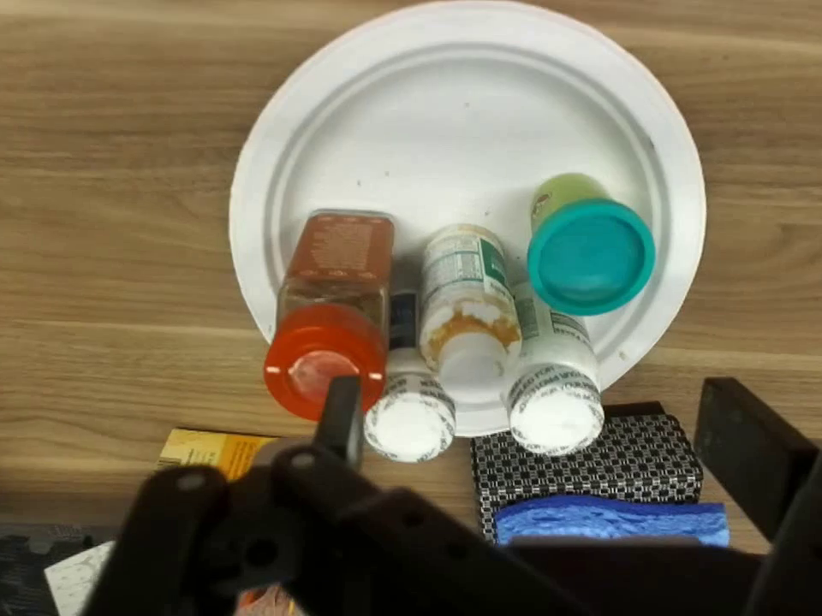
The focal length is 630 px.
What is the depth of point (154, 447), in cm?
39.7
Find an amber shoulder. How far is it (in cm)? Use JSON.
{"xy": [467, 316], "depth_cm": 24.7}
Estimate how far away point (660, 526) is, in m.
0.312
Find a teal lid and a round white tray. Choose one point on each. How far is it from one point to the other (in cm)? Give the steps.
Teal lid: at (590, 256), depth ≈ 25.3 cm
Round white tray: at (455, 111), depth ≈ 28.0 cm
Difference in the image plane ≈ 8.5 cm
Depth difference = 28.0 - 25.3 = 2.7 cm
Distance = √(difference in the image plane² + depth difference²) = √(8.5² + 2.7²) = 8.9 cm
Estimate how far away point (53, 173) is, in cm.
29.9
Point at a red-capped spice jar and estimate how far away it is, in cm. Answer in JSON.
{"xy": [339, 281], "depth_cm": 24.8}
